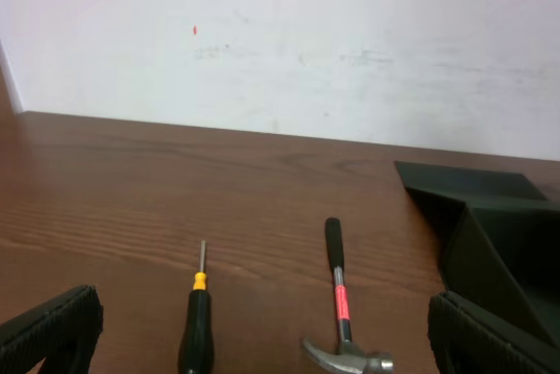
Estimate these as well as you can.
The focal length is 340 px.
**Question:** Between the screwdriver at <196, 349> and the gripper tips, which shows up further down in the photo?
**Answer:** The screwdriver at <196, 349> is further down in the photo.

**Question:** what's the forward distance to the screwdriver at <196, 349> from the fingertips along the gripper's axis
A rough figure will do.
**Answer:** 0.09 m more.

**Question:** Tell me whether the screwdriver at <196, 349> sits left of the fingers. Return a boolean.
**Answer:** true

